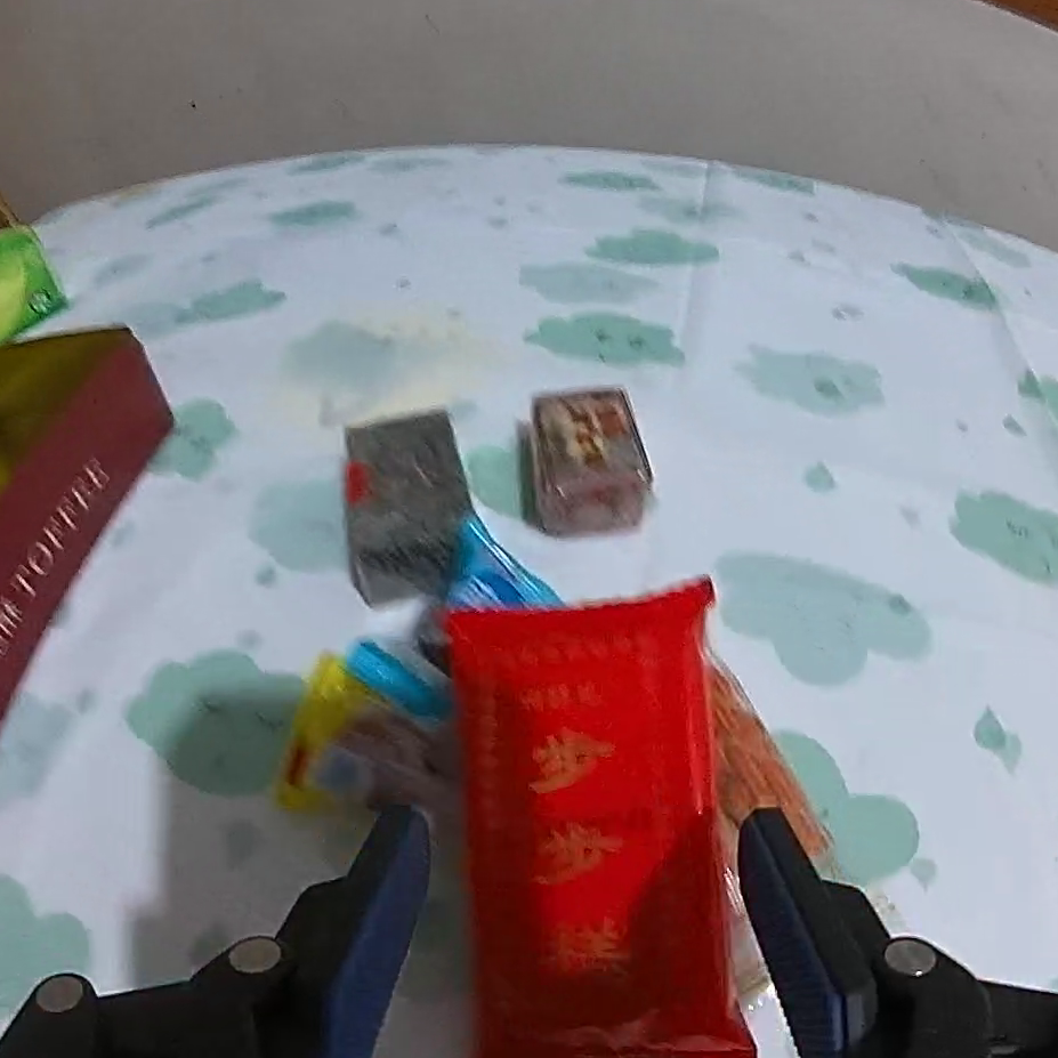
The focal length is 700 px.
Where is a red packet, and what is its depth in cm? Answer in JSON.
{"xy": [603, 969], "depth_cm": 12.7}
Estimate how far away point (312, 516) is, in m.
0.225
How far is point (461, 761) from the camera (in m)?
0.152
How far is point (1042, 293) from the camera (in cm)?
34.8
